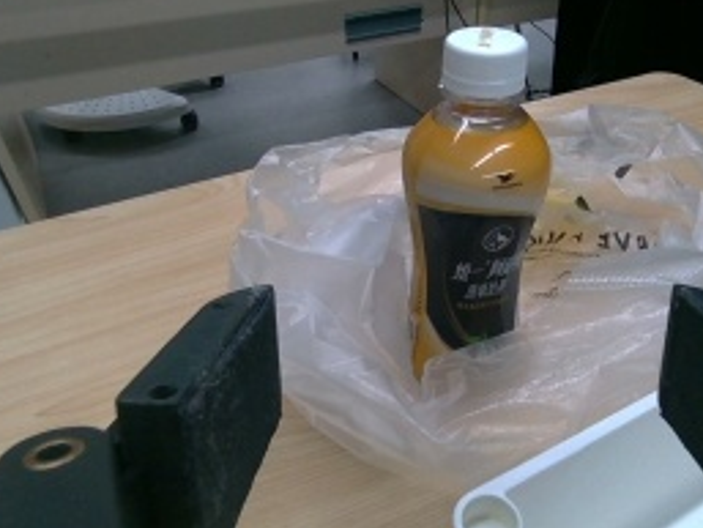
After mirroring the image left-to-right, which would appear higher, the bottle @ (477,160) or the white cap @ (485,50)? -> the white cap
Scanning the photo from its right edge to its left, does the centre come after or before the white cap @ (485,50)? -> after
